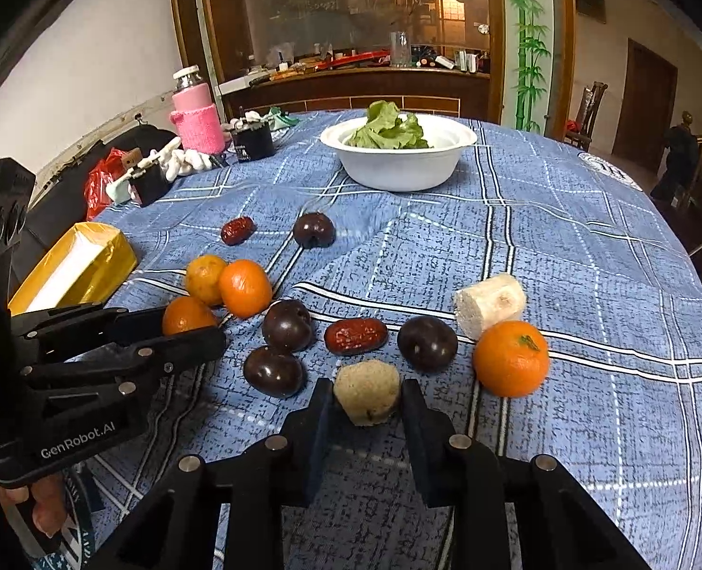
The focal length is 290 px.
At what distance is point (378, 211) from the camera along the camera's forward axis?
232mm

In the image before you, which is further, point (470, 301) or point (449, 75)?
point (449, 75)

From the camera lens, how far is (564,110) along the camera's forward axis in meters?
0.68

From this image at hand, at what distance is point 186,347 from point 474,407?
137mm

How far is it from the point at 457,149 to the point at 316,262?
14.6 cm

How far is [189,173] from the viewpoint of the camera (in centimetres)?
37.1

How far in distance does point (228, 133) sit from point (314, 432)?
559mm

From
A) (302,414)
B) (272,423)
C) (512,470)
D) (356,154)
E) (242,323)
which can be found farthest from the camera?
(356,154)

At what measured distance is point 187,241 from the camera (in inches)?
9.52

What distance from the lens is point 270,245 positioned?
221 mm

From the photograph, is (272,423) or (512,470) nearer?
(512,470)

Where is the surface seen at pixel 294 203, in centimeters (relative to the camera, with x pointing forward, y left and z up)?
(26.1, 5.2, 7.6)

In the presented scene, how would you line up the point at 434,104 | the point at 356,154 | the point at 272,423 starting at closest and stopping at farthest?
the point at 272,423 → the point at 356,154 → the point at 434,104

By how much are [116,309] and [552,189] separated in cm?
39.5

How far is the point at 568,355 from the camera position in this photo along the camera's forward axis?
12.5cm

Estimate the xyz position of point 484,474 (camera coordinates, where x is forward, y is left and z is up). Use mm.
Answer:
(56, -33, -47)

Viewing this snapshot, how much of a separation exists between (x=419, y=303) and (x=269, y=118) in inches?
18.76

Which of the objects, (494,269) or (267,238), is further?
(267,238)

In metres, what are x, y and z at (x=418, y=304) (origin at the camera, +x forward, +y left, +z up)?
(0.164, -0.039, -0.011)

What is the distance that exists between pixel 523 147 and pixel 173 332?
0.45 meters

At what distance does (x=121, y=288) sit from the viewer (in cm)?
21.7

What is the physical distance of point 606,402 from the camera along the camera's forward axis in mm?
100

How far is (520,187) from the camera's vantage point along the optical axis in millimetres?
260
